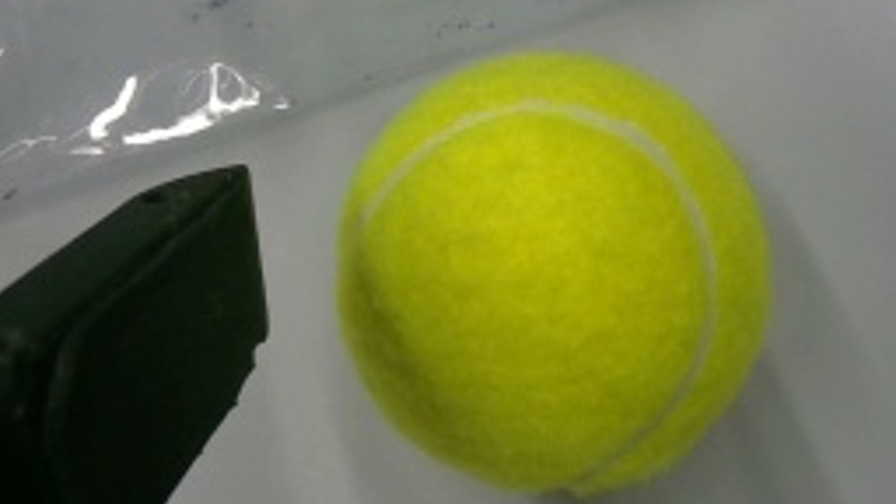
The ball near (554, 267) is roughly 2.3 inches across.
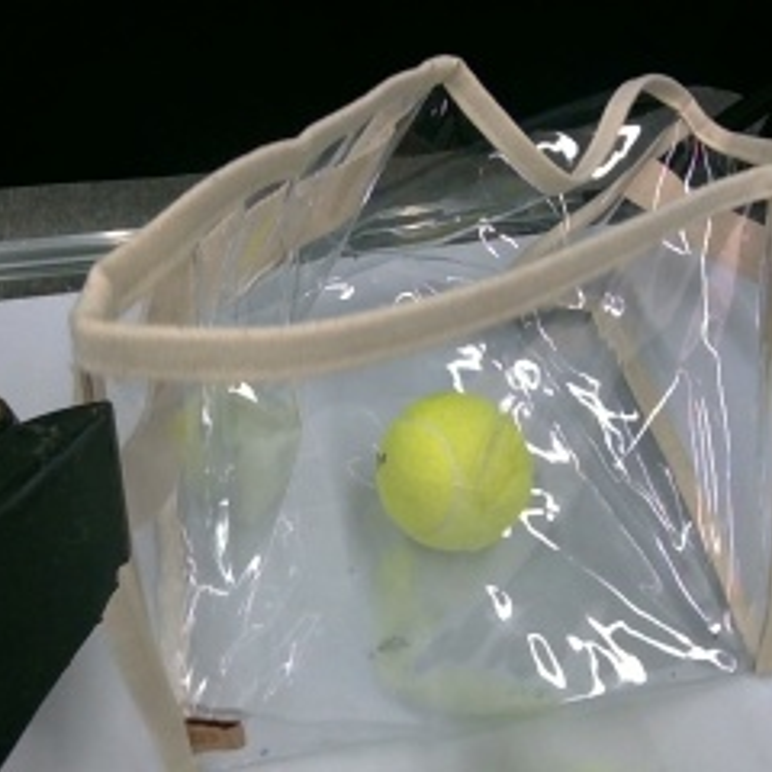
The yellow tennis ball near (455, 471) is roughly 2.6 inches across.
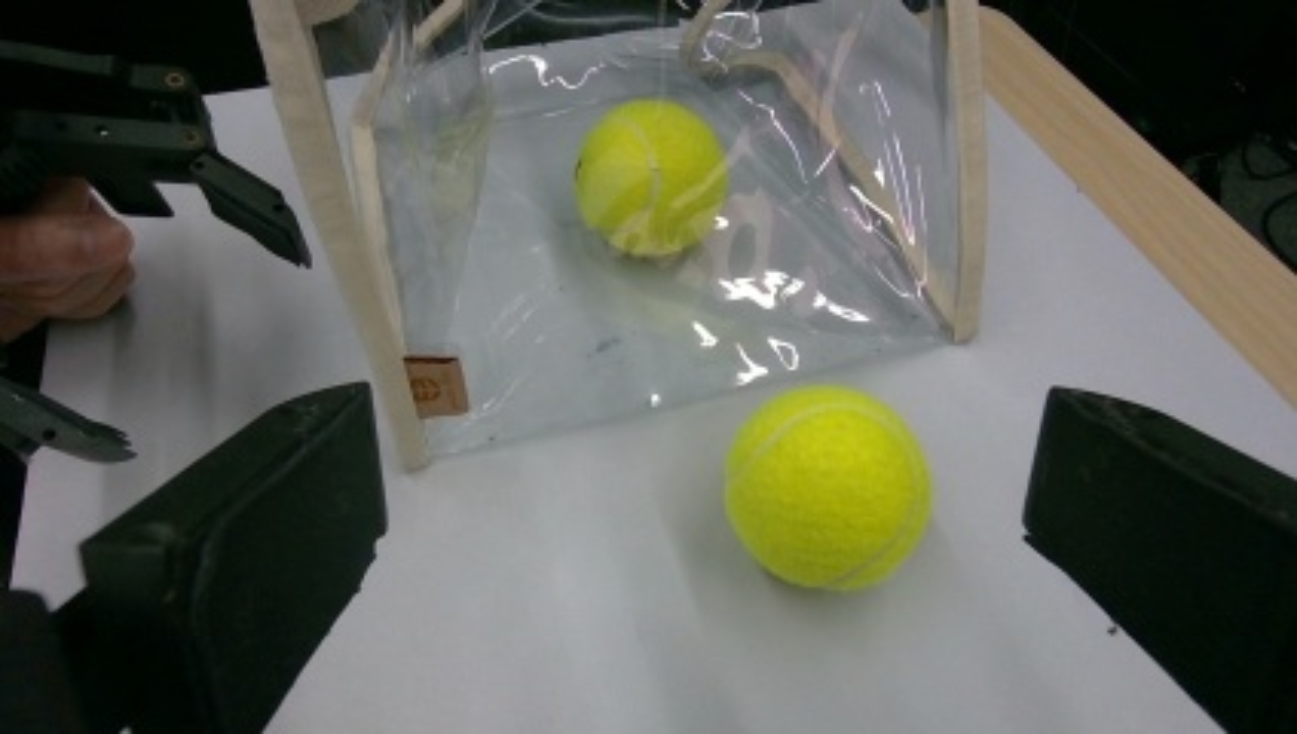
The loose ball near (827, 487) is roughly 2.5 inches across.
